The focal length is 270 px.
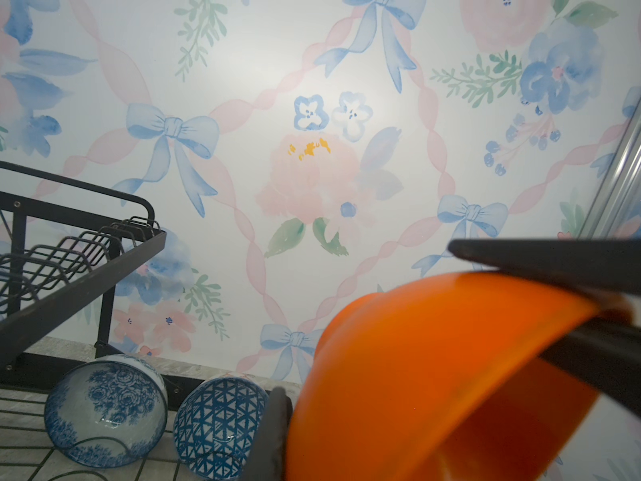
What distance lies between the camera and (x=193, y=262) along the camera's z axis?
0.465 meters

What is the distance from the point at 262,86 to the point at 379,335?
0.471 meters

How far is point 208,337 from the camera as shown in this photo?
0.490 metres

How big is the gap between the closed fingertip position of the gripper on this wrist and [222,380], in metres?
0.255

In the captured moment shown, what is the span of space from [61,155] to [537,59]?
2.695 feet

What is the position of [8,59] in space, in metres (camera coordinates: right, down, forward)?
(-0.459, -0.249, 0.366)

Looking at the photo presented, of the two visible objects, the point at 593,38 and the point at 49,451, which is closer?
the point at 49,451

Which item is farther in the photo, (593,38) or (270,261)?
(593,38)

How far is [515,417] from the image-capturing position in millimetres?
110

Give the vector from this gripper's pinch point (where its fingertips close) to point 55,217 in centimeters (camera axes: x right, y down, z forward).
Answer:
(-28.1, -7.6, 17.8)

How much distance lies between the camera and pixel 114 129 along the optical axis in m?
0.409

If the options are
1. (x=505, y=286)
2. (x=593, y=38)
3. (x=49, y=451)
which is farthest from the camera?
(x=593, y=38)

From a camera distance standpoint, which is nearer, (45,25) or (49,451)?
(49,451)

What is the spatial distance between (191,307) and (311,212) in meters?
0.275

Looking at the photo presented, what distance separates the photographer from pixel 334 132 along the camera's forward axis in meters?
0.477

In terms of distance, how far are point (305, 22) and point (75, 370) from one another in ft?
1.776

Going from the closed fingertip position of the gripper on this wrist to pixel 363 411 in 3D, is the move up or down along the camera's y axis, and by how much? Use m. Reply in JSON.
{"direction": "up", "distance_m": 0.020}

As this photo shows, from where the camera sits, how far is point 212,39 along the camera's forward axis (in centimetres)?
41.8

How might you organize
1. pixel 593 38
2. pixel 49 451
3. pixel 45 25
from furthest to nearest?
pixel 593 38
pixel 45 25
pixel 49 451

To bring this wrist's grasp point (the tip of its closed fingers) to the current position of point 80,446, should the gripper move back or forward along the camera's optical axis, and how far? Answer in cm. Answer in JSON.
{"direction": "forward", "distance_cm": 17.4}

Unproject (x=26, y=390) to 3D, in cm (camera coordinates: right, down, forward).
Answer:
(-36.1, 17.1, 29.7)

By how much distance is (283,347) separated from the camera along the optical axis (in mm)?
521

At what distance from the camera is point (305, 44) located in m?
0.447

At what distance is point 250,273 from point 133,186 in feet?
0.783

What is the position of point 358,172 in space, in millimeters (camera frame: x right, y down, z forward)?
(66, -114, 496)

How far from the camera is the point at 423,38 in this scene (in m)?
0.480

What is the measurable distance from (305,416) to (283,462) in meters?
0.010
